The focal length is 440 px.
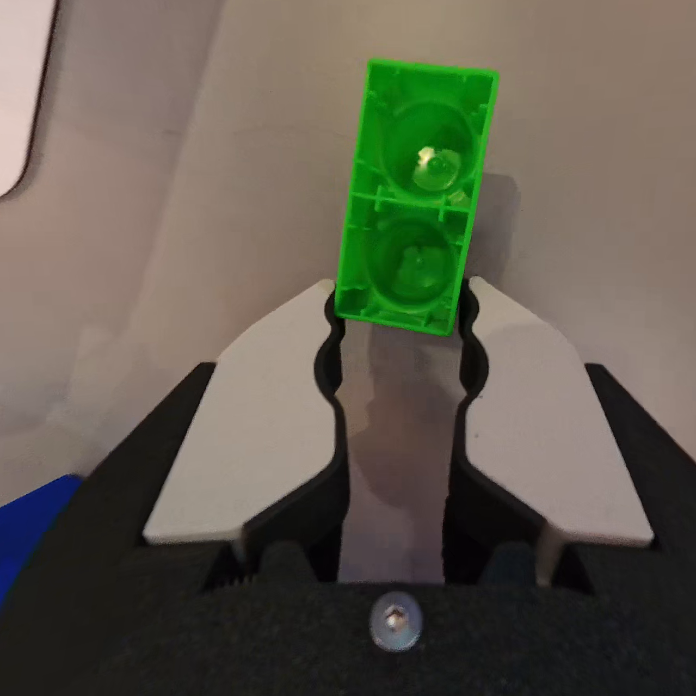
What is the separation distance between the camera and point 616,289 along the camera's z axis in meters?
0.15

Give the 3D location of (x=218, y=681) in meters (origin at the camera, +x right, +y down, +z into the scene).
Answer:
(-0.012, 0.033, 0.049)

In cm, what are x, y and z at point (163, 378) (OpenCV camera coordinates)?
(-8.5, 1.3, 22.6)

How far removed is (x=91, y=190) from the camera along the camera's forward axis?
0.676 feet

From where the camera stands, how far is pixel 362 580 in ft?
0.75

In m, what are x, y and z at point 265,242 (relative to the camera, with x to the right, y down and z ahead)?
(-0.033, -0.046, 0.190)

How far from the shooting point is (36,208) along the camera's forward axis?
0.22m

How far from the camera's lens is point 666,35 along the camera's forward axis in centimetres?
12.5

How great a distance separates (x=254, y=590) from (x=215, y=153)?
0.571 ft

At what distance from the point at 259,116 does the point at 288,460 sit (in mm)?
151

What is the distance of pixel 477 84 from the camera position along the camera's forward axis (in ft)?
0.32

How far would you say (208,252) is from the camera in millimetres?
199

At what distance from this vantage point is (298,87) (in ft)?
0.55

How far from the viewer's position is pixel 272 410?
0.09 metres
